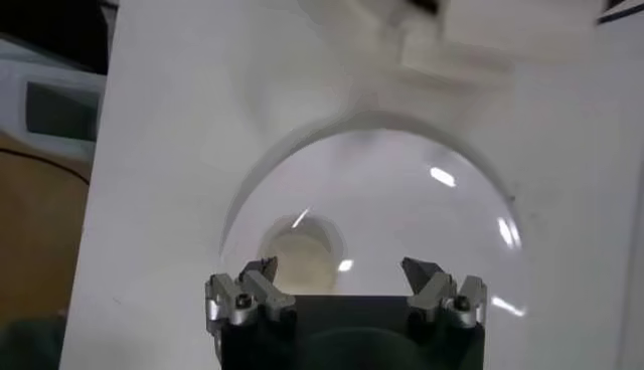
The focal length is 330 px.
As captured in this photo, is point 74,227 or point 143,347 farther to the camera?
point 74,227

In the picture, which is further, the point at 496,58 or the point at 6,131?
the point at 6,131

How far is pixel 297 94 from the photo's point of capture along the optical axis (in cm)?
34.8

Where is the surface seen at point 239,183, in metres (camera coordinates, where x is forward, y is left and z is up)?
(0.343, 0.088, 0.006)

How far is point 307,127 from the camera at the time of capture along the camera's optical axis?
34.9 cm

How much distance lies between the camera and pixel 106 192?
1.089 feet

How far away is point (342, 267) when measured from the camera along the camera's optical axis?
346 mm

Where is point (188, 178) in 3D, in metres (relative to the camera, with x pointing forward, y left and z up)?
(0.339, 0.140, 0.011)

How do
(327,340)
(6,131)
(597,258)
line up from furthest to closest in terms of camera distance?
1. (6,131)
2. (597,258)
3. (327,340)

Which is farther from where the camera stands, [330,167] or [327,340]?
[330,167]

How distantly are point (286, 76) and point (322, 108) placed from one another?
0.163 ft

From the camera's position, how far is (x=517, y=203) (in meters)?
0.365

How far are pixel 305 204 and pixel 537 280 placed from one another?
27.0 centimetres

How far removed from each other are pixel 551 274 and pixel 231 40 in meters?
0.429

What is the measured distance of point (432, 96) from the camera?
0.359 metres

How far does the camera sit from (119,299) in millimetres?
332

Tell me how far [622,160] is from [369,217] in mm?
298

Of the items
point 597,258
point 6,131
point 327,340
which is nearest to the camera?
point 327,340

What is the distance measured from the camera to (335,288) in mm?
345

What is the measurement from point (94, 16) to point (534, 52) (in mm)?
903

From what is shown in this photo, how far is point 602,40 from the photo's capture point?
0.375 metres

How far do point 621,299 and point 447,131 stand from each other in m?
0.274

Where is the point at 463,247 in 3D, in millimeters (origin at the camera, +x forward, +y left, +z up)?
(354, -146, -63)
